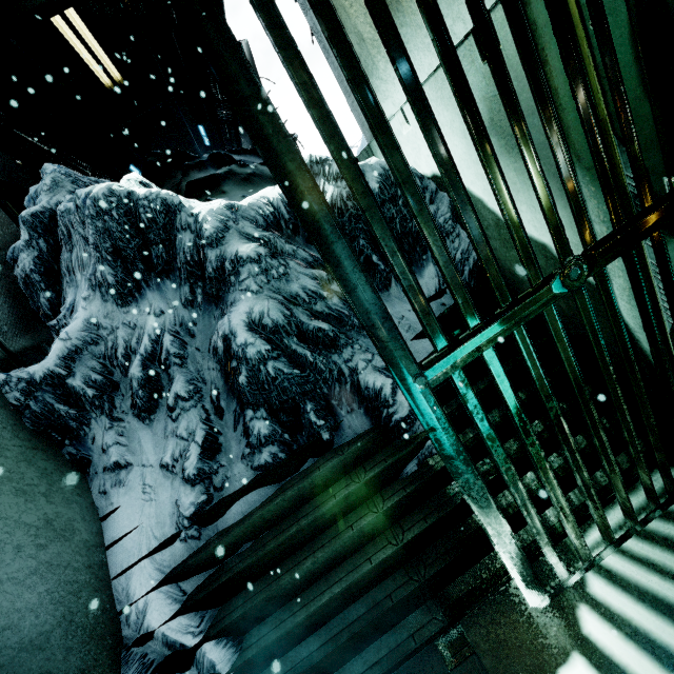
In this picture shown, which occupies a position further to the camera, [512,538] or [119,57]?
[119,57]

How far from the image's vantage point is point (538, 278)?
4.32 feet

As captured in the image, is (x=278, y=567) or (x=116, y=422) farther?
(x=116, y=422)

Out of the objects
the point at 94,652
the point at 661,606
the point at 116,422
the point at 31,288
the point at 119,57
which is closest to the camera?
the point at 661,606

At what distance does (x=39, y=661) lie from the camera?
1709mm

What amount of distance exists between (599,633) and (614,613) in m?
0.12

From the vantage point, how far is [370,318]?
1.21m

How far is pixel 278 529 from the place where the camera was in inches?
90.7

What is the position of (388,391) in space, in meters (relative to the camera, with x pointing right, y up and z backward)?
(0.36, -0.38, -2.35)

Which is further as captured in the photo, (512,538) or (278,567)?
(278,567)

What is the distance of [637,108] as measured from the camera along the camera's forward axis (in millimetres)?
1331

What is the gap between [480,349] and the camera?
132 centimetres

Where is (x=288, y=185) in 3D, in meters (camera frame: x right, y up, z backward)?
(-0.16, 0.48, -1.07)

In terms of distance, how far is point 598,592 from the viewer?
1.67 m

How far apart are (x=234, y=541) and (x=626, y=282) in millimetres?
2852

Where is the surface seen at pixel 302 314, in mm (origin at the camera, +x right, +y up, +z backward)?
(-239, 158, -2357)

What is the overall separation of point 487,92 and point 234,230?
1764mm

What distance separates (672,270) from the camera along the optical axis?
4.79 ft

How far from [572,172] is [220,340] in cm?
215

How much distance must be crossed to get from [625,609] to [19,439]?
12.0 feet

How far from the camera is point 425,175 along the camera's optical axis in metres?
2.81

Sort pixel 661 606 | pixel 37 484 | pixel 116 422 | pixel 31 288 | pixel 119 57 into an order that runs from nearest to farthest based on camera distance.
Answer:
1. pixel 661 606
2. pixel 37 484
3. pixel 116 422
4. pixel 31 288
5. pixel 119 57

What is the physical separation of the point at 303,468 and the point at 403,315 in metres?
1.40
